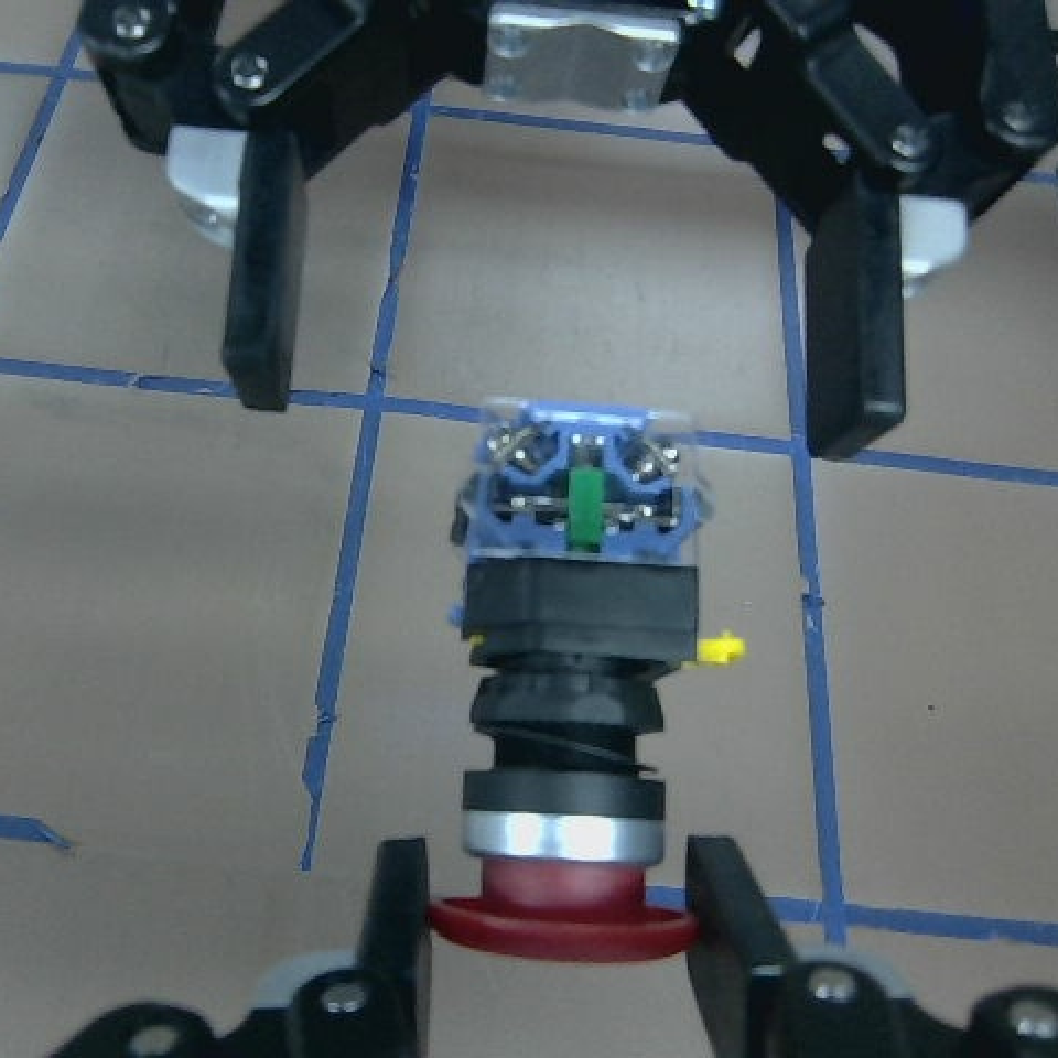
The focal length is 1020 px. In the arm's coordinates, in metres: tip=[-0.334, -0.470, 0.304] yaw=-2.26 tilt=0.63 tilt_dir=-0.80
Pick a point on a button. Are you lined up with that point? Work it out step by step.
Button: at (576, 640)
Where the gripper would land if lowered vertically: (555, 899)
Error right in the image: about 0.000 m
Error up in the image: about 0.026 m
Image right, in the arm's axes = (cos(yaw), sin(yaw)) = (cos(-2.26), sin(-2.26)) = (-0.636, -0.772)
Image up, in the arm's axes = (-sin(yaw), cos(yaw)) = (0.772, -0.636)
Move = error right * image right + error up * image up = 0.000 * (-0.636, -0.772) + 0.026 * (0.772, -0.636) = (0.020, -0.017) m
New position = tip + move = (-0.334, -0.470) + (0.020, -0.017) = (-0.314, -0.487) m
Distance to move = sqrt(0.020^2 + (-0.017)^2) = 0.026 m
Lined up (within 0.02 m)? 0.026 >= 0.02, so no
